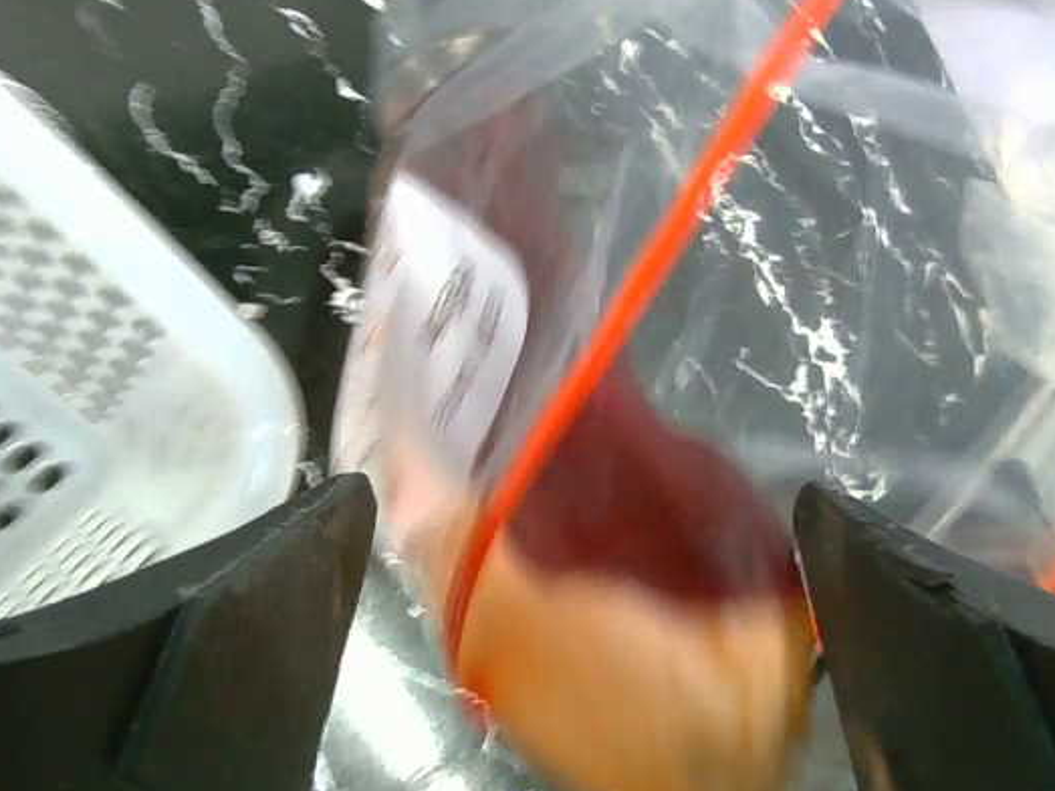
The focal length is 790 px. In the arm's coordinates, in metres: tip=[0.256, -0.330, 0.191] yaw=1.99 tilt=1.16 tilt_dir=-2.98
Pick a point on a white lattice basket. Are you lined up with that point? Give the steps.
White lattice basket: pixel (122, 418)
Spot straight below the gripper: (345, 538)
Error right in the picture ≈ -0.078 m
Error up in the picture ≈ 0.031 m
Picture right, in the arm's axes = (cos(yaw), sin(yaw)) = (cos(1.99), sin(1.99)) = (-0.407, 0.913)
Picture up, in the arm's axes = (-sin(yaw), cos(yaw)) = (-0.913, -0.407)
Move = error right · picture right + error up · picture up = -0.078 · (-0.407, 0.913) + 0.031 · (-0.913, -0.407) = (0.003, -0.084) m
New position = tip + move = (0.256, -0.330) + (0.003, -0.084) = (0.259, -0.414) m
Length of the move = √(0.003² + (-0.084)²) = 0.084 m
Lined up (within 0.02 m)? 0.084 ≥ 0.02, so no
